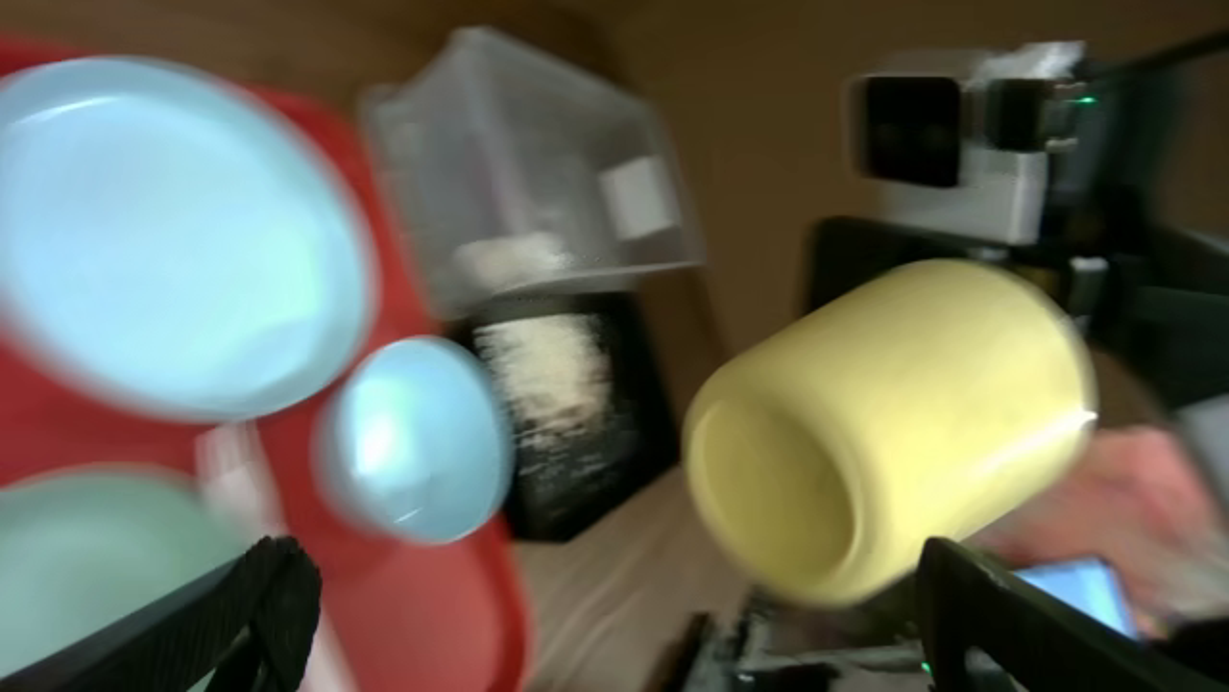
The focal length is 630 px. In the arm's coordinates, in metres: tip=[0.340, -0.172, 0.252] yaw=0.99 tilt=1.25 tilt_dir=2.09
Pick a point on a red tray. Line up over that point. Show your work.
Red tray: at (425, 604)
Going straight down, the gripper lands at: (23, 657)
Offset right in the picture ≈ 0.180 m
Offset up in the picture ≈ 0.044 m
Picture right, in the arm's axes = (cos(yaw), sin(yaw)) = (cos(0.99), sin(0.99)) = (0.549, 0.836)
Picture up, in the arm's axes = (-sin(yaw), cos(yaw)) = (-0.836, 0.549)
Move = offset right · picture right + offset up · picture up = 0.180 · (0.549, 0.836) + 0.044 · (-0.836, 0.549) = (0.062, 0.175) m
Goal = tip + move = (0.340, -0.172) + (0.062, 0.175) = (0.402, 0.003) m
Distance to move = √(0.062² + 0.175²) = 0.186 m
Lined up before the move (within 0.02 m)? 0.186 ≥ 0.02, so no
